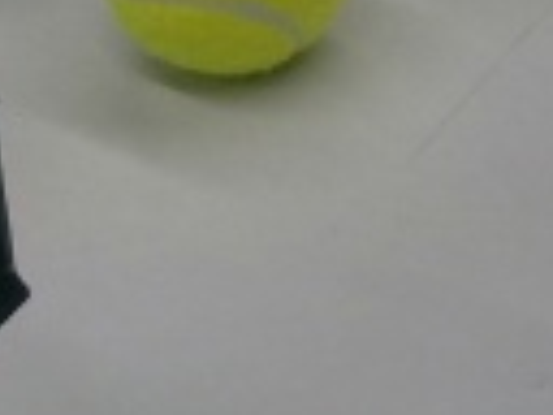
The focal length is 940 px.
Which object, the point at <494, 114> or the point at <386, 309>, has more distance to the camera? The point at <494, 114> is the farther one.
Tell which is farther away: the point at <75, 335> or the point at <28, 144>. Probably the point at <28, 144>.
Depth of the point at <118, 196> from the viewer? Depth: 222 mm.
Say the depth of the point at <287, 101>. The camera is 246 mm from the point at <287, 101>.
